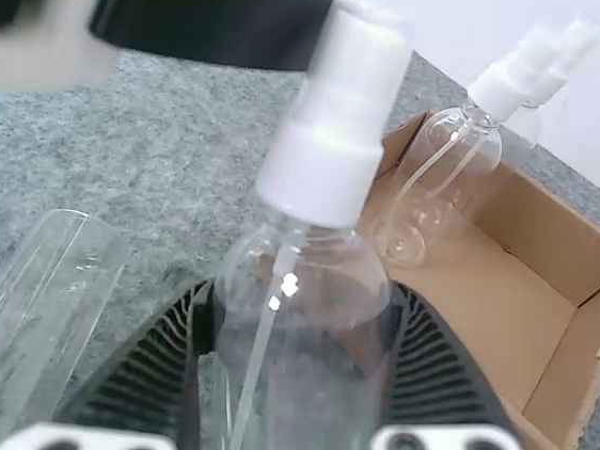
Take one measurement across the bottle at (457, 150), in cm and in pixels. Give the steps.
Actual size ≈ 13.7 cm
Endpoints: (393, 264), (518, 43)
Size in pixels = √((518 − 393)² + (264 − 43)²) = 254 px
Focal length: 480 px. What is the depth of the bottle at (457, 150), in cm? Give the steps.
Depth = focal length × actual size ÷ size in pixels = 480 × 13.7 ÷ 254 = 25.9 cm
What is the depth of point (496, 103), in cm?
21.2
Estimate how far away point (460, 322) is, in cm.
27.5
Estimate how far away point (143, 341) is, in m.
0.102
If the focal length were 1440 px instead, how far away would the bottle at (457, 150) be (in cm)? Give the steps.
Depth = focal length × actual size ÷ size in pixels = 1440 × 13.7 ÷ 254 = 77.7 cm
